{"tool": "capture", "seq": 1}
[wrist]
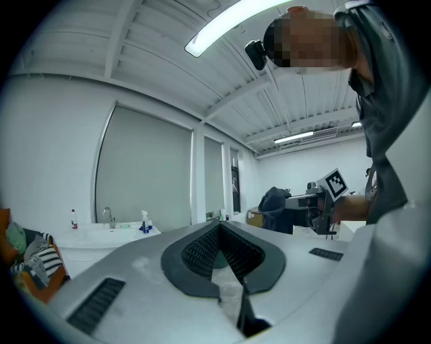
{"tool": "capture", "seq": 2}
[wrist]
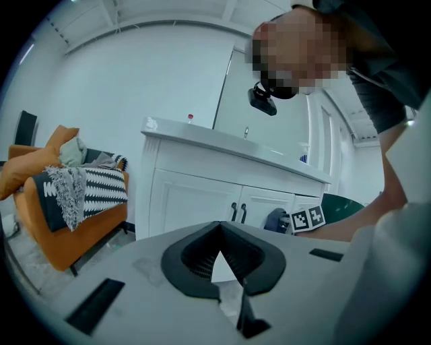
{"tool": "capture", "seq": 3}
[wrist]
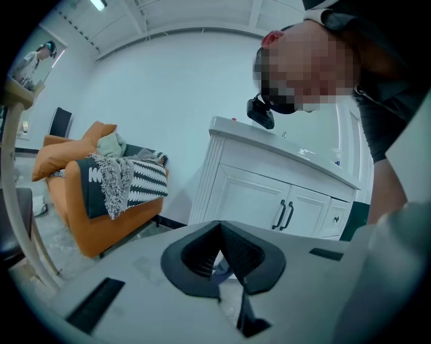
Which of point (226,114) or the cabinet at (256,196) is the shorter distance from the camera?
the cabinet at (256,196)
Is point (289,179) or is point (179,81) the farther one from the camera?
point (179,81)
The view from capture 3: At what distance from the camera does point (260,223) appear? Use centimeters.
34 centimetres
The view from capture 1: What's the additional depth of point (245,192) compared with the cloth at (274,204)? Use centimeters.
285 centimetres
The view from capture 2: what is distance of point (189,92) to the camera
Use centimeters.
71 centimetres
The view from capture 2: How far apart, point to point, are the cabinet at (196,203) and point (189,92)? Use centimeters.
89 centimetres
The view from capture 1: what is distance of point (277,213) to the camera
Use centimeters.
22 centimetres
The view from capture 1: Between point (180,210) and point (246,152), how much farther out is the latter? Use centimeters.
186 centimetres
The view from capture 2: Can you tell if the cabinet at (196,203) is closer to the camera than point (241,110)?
yes
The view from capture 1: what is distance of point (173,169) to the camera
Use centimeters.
171 centimetres
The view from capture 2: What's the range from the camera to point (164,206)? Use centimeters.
28 centimetres
